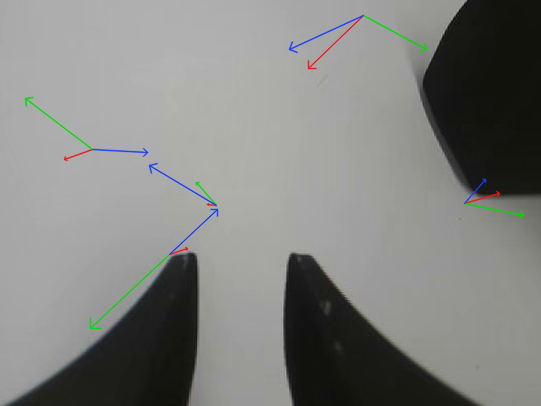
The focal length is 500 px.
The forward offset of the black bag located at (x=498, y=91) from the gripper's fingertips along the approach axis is 26.3cm.
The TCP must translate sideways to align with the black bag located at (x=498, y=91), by 18.9cm right.
